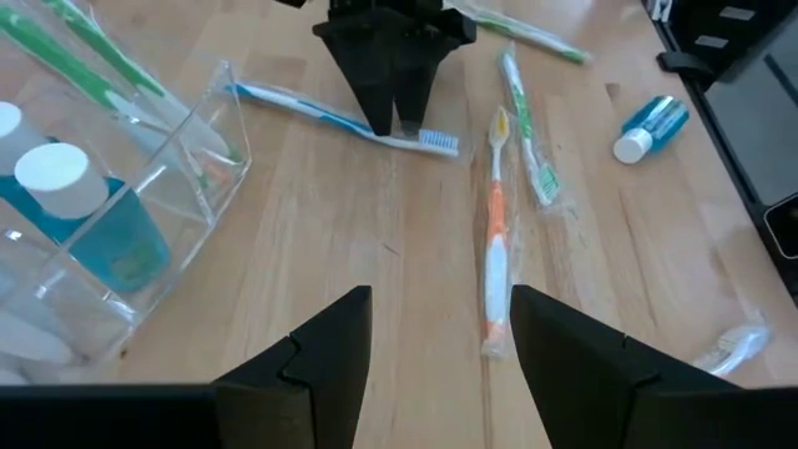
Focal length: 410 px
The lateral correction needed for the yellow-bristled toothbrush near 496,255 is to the right.
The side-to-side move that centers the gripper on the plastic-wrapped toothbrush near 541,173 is 9.5 centimeters right.
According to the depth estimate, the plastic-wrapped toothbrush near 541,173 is 30.6 centimeters from the camera.
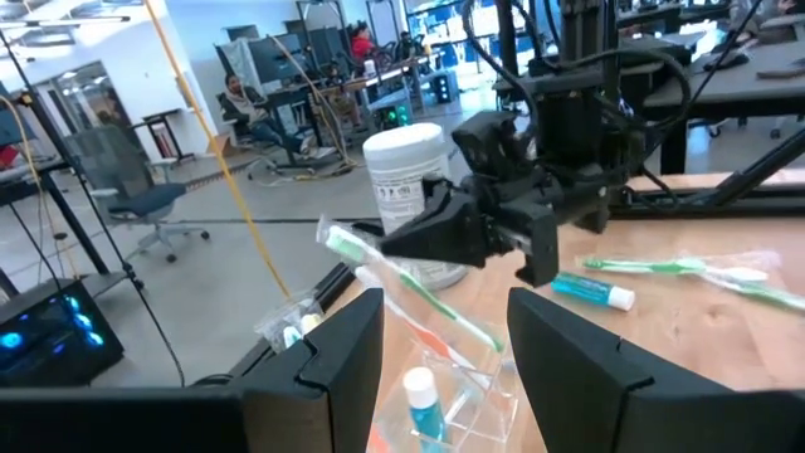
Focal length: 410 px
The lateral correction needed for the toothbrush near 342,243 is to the left.
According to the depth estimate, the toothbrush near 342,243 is 30.6 centimeters from the camera.
